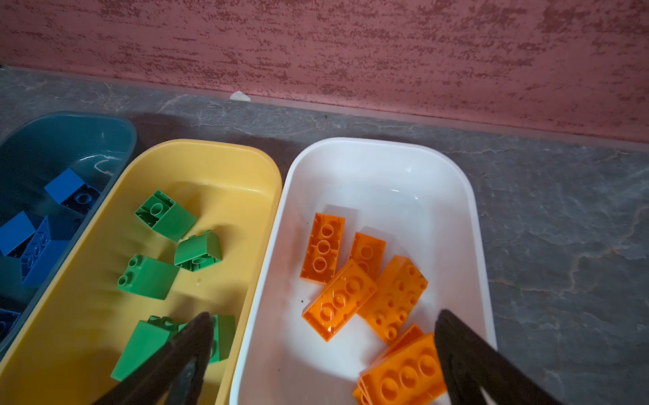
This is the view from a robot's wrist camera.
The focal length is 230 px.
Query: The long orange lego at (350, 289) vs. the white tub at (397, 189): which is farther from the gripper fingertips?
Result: the white tub
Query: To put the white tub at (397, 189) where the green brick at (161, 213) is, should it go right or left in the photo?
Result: left
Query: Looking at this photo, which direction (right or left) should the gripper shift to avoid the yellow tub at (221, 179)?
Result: right
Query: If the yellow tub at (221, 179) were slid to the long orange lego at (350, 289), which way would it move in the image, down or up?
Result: down
